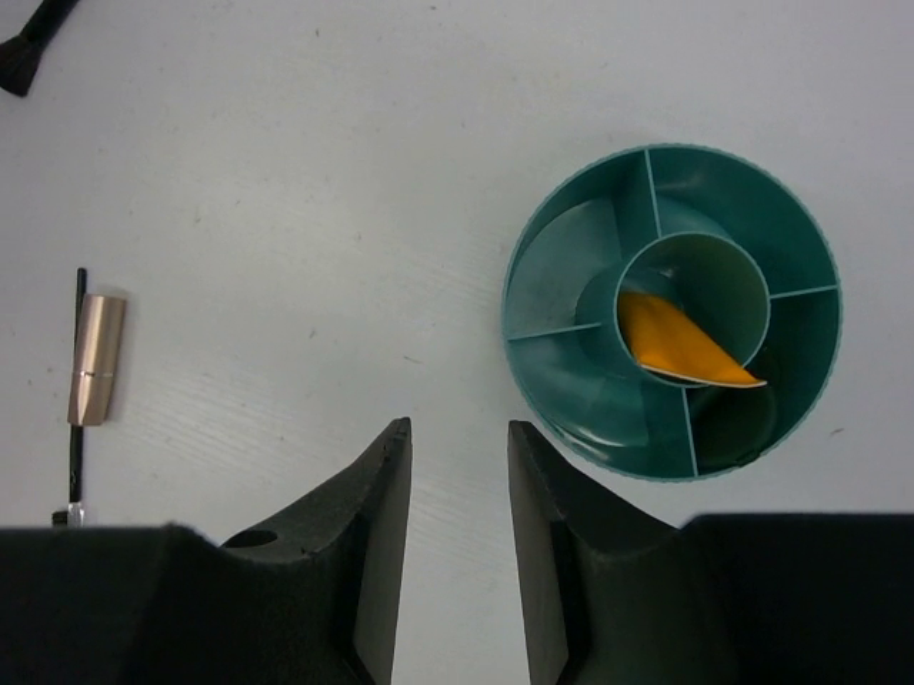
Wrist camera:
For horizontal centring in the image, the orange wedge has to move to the left.
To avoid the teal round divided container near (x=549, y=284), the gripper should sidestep left.
